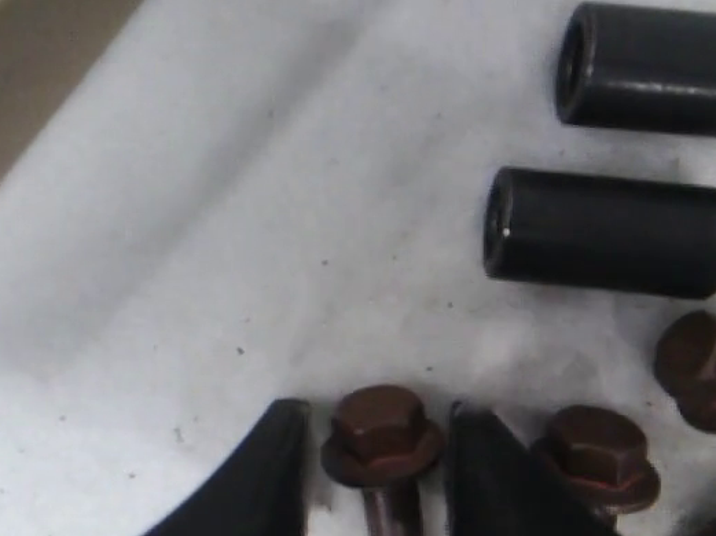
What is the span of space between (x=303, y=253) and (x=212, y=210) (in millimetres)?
17

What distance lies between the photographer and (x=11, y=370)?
0.125 meters

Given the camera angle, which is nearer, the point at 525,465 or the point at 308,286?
the point at 525,465

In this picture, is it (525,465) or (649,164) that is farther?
(649,164)

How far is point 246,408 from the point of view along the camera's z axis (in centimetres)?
12.5

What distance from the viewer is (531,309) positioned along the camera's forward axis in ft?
0.391

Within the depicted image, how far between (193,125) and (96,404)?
5.4cm

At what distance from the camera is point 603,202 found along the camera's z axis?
0.331 feet

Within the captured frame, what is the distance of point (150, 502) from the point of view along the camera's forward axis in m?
0.130

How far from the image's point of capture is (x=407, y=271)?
0.118 metres

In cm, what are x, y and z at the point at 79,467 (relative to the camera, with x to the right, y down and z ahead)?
(-5.2, 3.7, 12.9)

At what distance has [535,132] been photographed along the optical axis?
0.112 meters

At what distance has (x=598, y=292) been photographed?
118mm

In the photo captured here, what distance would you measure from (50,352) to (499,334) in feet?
0.264

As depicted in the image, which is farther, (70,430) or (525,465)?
(70,430)

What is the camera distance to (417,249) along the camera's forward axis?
117 millimetres

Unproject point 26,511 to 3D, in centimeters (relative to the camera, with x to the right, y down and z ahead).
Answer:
(-6.2, 4.6, 13.1)

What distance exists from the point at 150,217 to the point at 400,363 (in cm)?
5.1

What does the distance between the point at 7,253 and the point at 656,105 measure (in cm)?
10.8

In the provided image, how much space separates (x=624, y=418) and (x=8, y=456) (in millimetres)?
111

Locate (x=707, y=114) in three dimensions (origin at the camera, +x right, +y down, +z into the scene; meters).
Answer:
(0.050, -0.022, 0.097)
